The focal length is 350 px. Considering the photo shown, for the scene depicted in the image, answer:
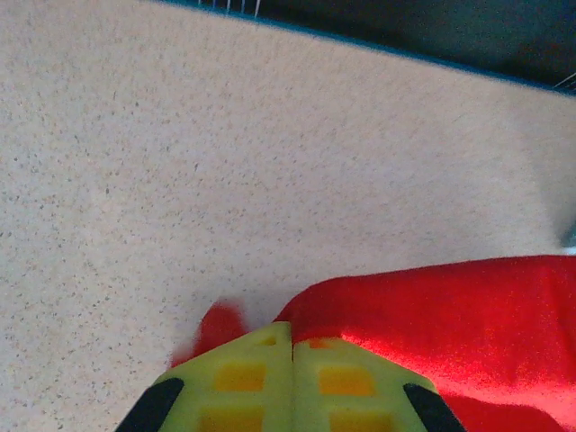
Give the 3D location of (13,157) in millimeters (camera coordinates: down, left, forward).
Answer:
(-59, 277, 349)

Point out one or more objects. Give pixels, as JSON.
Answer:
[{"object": "red cloth", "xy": [468, 315]}]

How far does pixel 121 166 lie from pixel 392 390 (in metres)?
0.378

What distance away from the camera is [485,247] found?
0.460 m

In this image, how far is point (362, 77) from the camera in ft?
1.552

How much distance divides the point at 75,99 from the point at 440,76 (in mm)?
478

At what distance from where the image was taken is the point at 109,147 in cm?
37.4

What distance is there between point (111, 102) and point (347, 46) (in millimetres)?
312

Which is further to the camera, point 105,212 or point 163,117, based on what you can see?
point 163,117

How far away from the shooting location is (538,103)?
542mm

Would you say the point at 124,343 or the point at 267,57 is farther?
the point at 267,57

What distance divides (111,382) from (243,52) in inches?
15.53

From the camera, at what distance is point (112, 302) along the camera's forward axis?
34.2cm

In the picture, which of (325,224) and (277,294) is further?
(325,224)

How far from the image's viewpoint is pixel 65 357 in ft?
1.058

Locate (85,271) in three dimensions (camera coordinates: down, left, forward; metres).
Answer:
(0.055, 0.199, 0.342)

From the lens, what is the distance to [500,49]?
502 mm

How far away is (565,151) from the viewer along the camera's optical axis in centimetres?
53.3
